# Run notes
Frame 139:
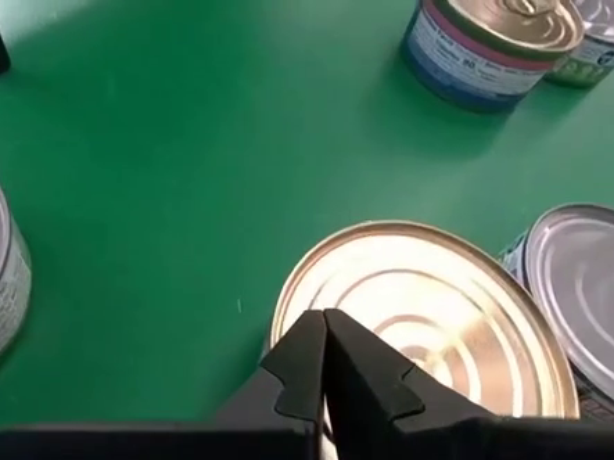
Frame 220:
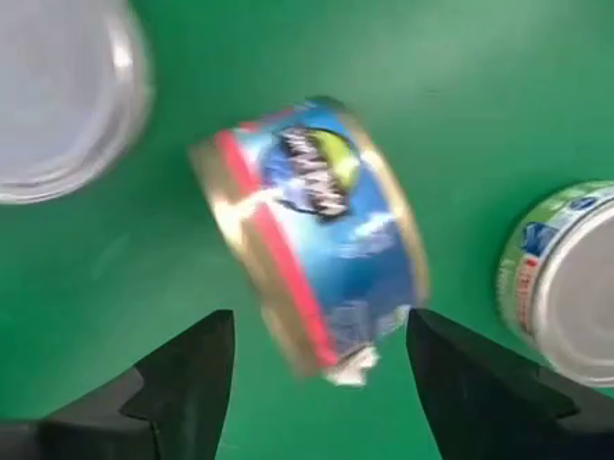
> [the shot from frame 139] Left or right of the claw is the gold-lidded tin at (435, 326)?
right
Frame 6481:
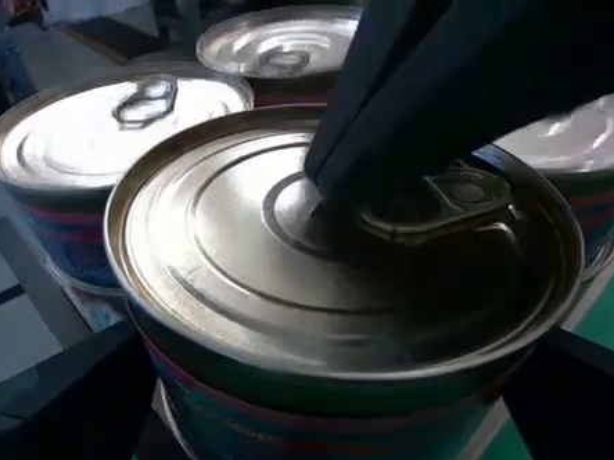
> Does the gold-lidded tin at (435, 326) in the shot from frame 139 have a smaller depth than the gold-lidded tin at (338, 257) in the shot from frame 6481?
No
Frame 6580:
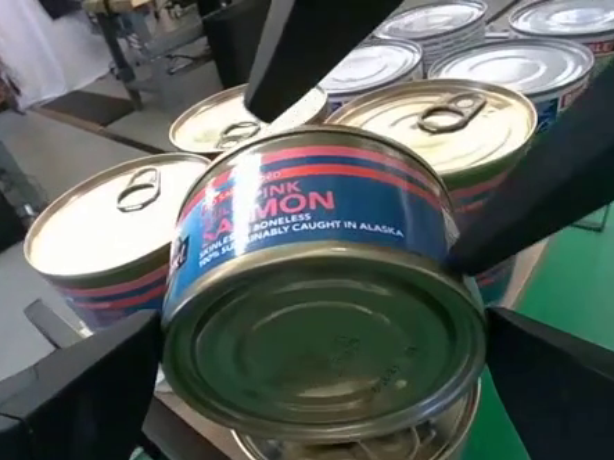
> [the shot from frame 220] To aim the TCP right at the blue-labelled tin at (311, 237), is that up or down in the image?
up
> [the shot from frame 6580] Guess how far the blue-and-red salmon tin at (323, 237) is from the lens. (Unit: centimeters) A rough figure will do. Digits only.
8
